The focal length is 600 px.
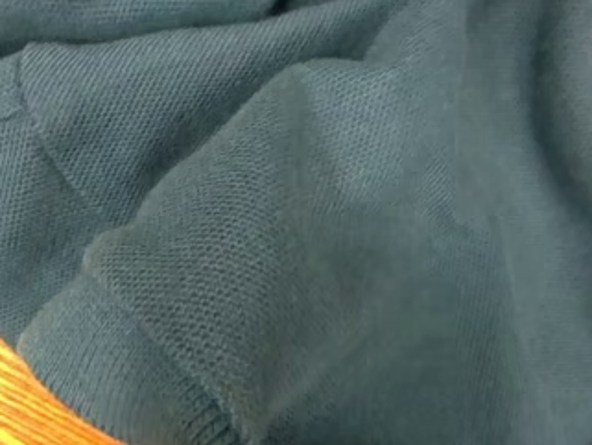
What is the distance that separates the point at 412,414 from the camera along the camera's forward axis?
145 mm

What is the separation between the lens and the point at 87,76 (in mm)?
124

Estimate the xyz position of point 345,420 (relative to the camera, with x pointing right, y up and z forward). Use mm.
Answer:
(11, -46, 139)

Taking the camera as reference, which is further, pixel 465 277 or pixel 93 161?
pixel 465 277

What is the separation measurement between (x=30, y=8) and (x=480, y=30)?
0.335ft

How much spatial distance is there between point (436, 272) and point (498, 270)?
16mm

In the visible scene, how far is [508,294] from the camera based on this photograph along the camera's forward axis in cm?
15.4

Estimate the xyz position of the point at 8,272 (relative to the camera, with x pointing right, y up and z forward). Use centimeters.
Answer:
(-6.5, -1.1, 12.8)

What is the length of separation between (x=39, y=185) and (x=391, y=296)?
8.5 centimetres

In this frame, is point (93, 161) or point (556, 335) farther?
point (556, 335)

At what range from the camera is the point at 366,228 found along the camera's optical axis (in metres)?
0.137

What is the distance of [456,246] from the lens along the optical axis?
0.491ft

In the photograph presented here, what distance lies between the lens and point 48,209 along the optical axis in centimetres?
13.0

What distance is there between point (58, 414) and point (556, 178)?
0.440ft

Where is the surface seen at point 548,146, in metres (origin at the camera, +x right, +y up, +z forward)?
(0.059, 0.018, 0.152)

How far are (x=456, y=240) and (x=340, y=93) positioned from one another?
0.156 feet

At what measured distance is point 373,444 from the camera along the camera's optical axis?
14.0 centimetres

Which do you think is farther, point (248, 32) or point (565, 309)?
point (565, 309)

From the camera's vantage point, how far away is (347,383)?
14.0 cm

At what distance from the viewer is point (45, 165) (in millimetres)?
126

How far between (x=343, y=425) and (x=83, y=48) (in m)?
0.102
